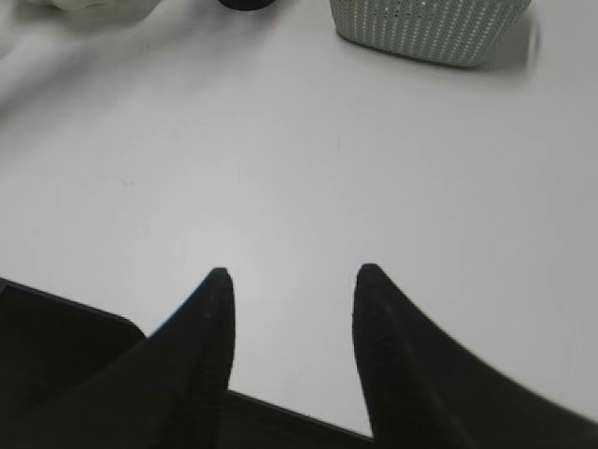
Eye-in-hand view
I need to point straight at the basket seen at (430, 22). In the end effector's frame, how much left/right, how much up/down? Shift 12.9 centimetres to the right and 5.2 centimetres up.
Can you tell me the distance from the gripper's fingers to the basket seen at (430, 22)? Around 37.8 centimetres to the basket seen at (430, 22).
